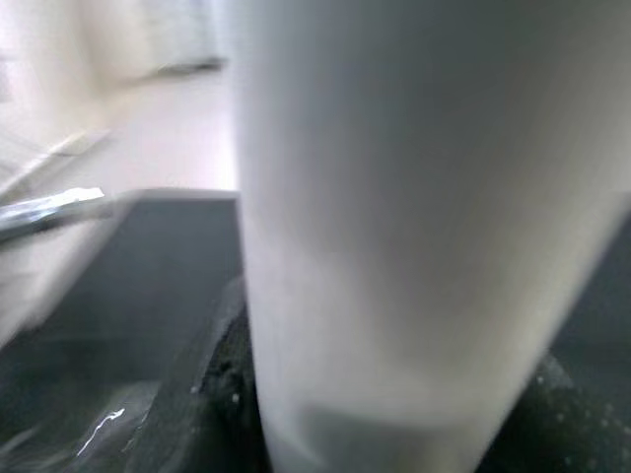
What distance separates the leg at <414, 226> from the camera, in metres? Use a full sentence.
The depth of the leg at <414, 226> is 0.043 metres.
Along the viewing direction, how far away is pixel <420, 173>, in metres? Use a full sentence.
The range from the camera to pixel <420, 173> is 0.041 metres.
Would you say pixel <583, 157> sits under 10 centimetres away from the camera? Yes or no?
yes
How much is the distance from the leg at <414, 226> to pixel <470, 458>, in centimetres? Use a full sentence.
The real-world distance between the leg at <414, 226> and pixel <470, 458> is approximately 4.2 centimetres.
